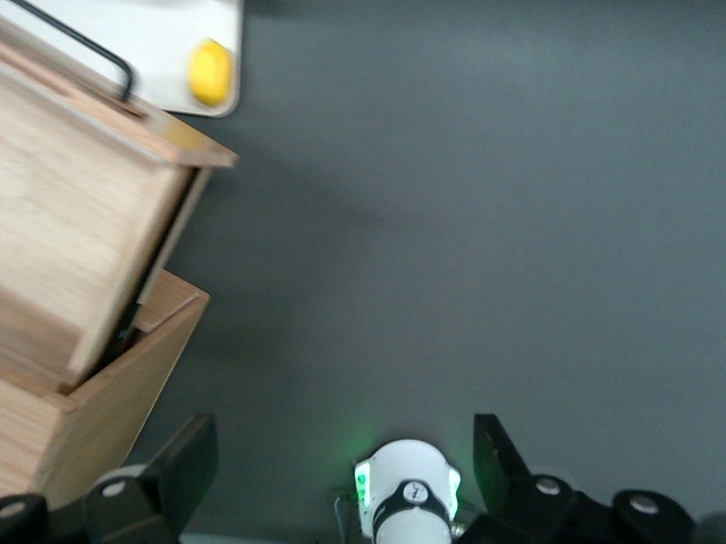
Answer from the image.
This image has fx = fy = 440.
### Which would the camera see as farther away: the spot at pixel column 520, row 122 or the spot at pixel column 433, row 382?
The spot at pixel column 433, row 382.

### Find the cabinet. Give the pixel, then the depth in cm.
column 115, row 385, 44.3 cm

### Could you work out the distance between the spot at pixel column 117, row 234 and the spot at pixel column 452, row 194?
The distance is about 44.2 cm.

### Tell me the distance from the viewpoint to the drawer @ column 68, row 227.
The camera is 40.2 cm from the drawer @ column 68, row 227.

